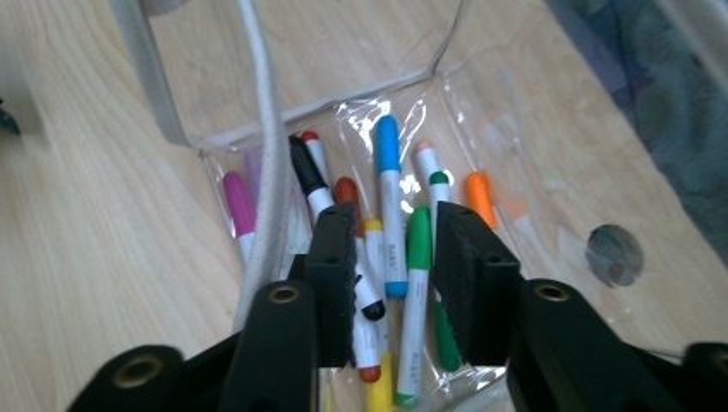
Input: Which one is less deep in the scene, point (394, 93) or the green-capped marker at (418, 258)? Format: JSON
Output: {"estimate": "green-capped marker at (418, 258)"}
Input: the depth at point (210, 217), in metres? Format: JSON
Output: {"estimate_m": 0.262}
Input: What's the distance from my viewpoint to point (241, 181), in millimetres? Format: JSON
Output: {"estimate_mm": 257}
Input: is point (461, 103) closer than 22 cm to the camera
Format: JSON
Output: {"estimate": false}
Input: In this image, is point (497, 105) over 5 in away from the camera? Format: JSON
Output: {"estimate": true}
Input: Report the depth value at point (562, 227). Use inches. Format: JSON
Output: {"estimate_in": 11.6}
